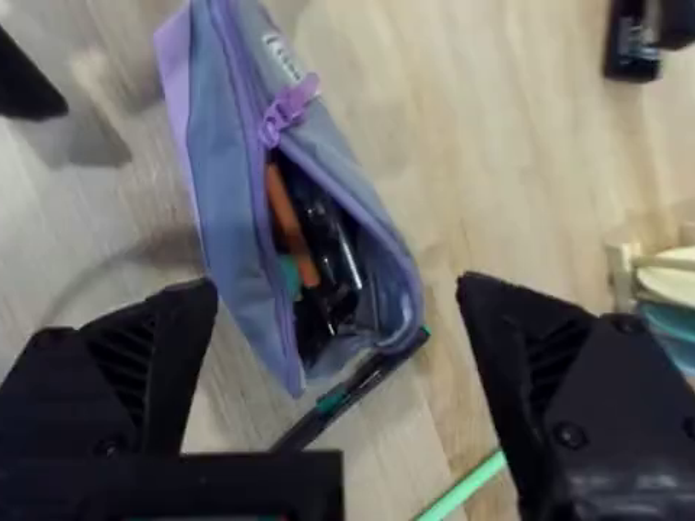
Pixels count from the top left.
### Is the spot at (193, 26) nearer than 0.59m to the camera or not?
Yes.

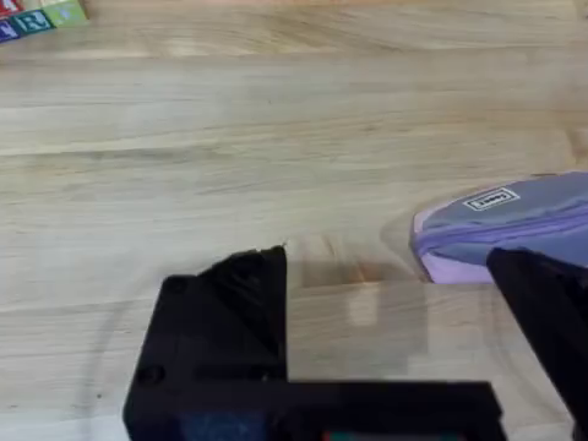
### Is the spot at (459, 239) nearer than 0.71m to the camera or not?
Yes.

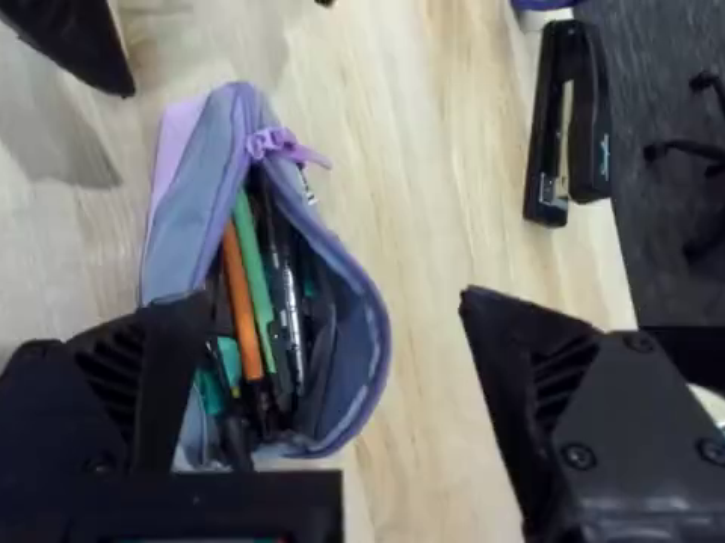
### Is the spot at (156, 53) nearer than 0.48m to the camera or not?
Yes.

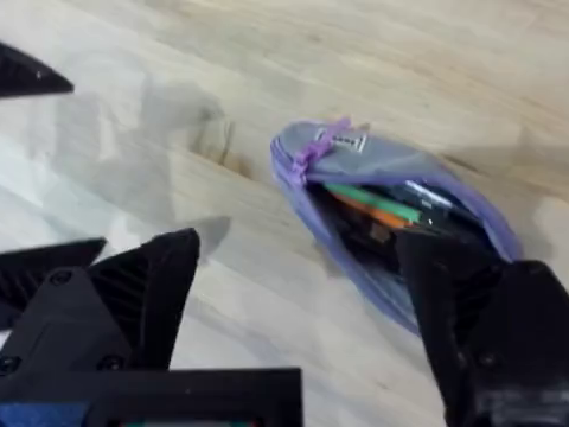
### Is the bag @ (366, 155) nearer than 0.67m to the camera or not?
Yes.

